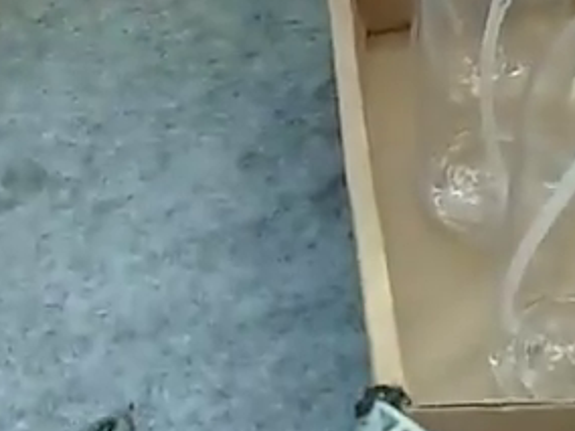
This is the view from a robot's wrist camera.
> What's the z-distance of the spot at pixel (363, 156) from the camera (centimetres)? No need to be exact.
21 cm
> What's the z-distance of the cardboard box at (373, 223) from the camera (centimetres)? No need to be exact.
20 cm
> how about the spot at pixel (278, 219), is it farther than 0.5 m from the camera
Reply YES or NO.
NO
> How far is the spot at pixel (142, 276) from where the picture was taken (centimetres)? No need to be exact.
25 cm
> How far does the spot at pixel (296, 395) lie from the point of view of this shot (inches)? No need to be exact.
9 in
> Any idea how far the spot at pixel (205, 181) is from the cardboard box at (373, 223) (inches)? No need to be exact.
3 in
